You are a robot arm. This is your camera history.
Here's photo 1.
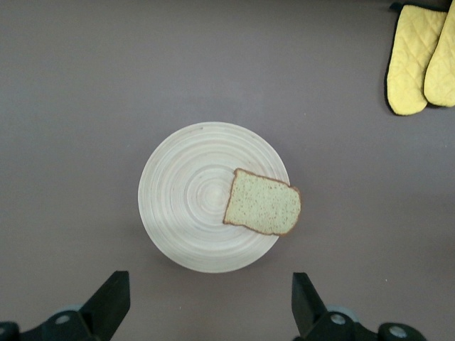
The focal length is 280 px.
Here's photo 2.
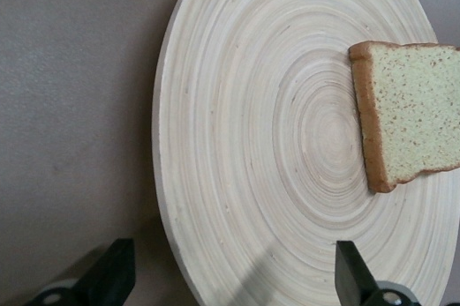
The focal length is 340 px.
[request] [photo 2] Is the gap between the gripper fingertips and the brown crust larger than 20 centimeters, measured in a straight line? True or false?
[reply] false
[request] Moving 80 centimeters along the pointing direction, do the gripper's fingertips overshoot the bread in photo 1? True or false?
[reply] true
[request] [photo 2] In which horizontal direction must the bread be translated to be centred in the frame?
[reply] left
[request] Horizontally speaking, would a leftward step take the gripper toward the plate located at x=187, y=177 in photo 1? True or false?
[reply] true
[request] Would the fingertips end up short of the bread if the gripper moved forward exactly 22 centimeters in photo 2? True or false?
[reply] false
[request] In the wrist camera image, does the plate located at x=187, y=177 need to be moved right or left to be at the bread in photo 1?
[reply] right
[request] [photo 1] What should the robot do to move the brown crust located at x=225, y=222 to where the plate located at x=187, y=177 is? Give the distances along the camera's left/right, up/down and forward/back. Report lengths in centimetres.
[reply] 7.7 centimeters left / 8.9 centimeters up / 0.5 centimeters forward
